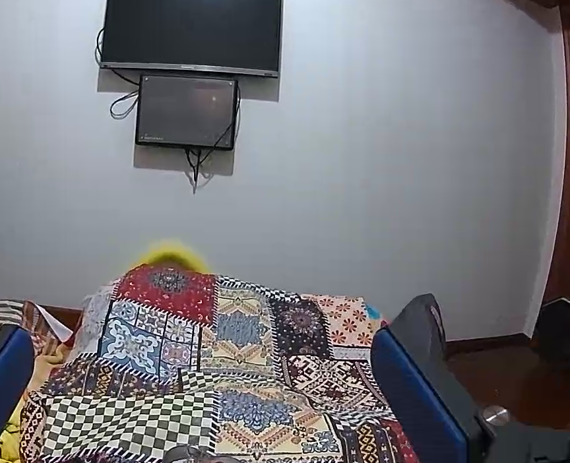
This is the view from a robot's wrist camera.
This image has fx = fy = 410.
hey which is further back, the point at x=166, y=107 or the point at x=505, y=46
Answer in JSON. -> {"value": "point at x=505, y=46"}
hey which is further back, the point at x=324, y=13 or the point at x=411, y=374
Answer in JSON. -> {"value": "point at x=324, y=13"}
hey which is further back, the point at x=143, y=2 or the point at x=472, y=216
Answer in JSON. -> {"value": "point at x=472, y=216"}
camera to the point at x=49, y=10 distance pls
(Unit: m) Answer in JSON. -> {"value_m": 1.37}
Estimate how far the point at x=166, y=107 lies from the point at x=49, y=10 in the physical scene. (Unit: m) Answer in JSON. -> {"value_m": 0.75}
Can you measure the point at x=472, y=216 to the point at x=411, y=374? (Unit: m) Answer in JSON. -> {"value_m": 2.06}
